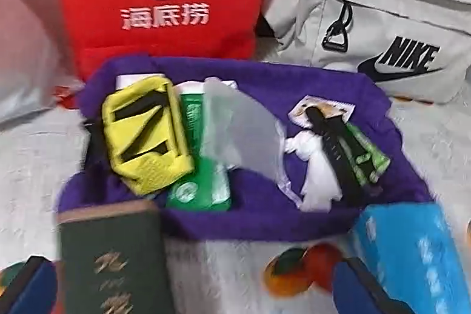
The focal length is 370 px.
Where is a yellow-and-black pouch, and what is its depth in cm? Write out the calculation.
Position in the image: (148, 155)
Endpoints: (133, 83), (157, 190)
Size in pixels = √((157 − 133)² + (190 − 83)²) = 110 px
Real size ≈ 10.3 cm
Depth = focal length × real size / size in pixels = 370 × 10.3 / 110 = 34.6 cm
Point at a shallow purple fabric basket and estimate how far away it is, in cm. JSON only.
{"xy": [263, 215], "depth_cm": 30.6}
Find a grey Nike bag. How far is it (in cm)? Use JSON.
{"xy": [337, 7], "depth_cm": 39.7}
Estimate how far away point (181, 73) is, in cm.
43.5
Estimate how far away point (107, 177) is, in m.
0.349
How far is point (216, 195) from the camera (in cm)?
32.0
